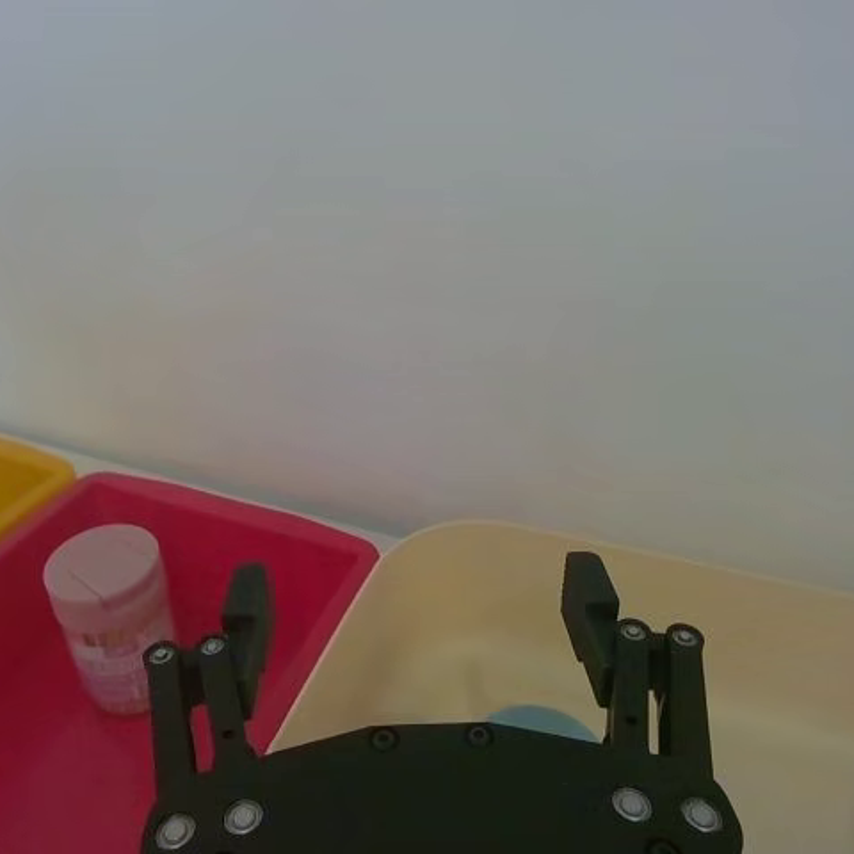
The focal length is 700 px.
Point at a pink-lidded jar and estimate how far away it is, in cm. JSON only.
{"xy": [107, 586], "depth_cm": 29.5}
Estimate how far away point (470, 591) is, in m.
0.355
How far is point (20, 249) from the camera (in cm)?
45.6
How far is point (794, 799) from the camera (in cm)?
29.9
